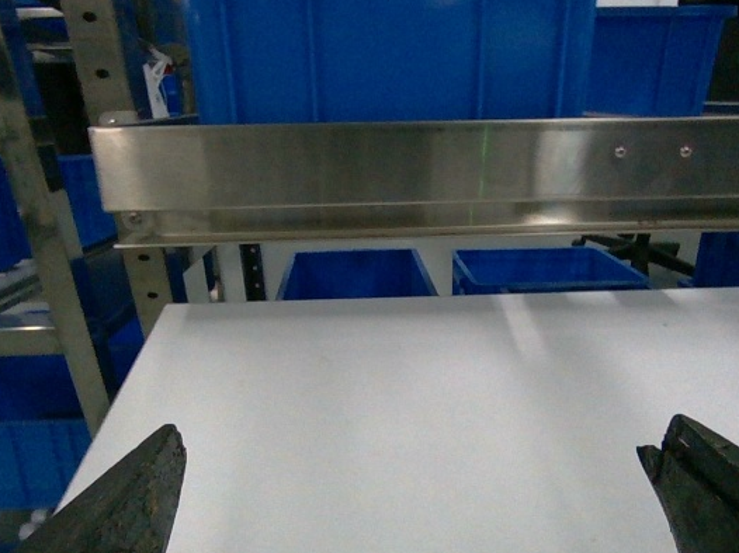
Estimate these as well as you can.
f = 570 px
The gripper is lined up with the large deep blue bin at [291, 44] once it moves 71 millimetres to the left and 31 millimetres up.
